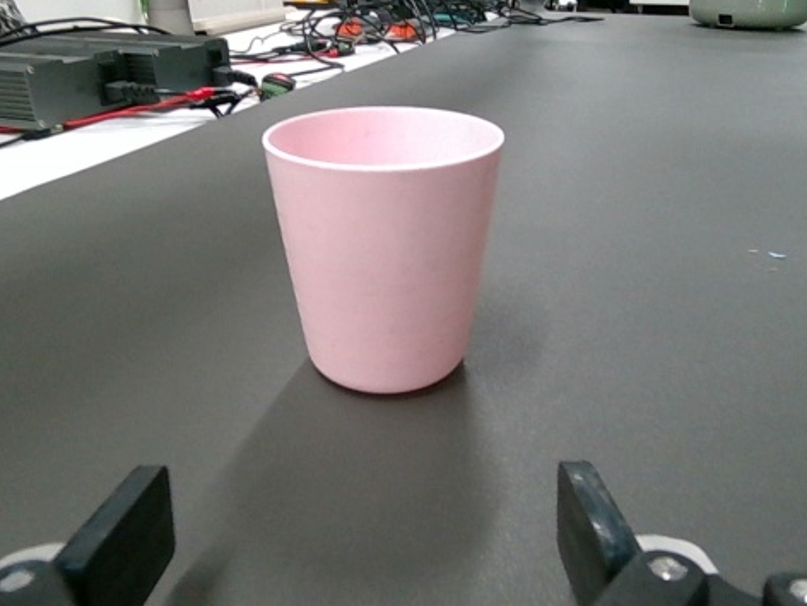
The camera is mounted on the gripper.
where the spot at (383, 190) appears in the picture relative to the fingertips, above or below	above
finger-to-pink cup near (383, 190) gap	82mm
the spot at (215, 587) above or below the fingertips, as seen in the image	below
